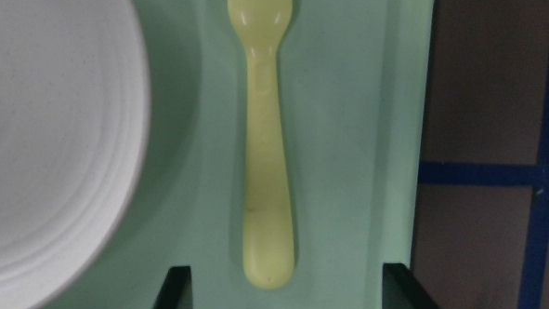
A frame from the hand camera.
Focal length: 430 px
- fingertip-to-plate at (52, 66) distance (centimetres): 12.4
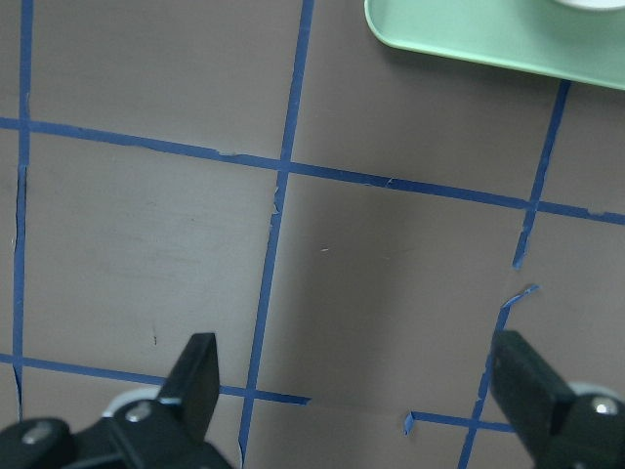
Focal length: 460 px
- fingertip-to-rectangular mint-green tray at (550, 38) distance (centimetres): 36.7
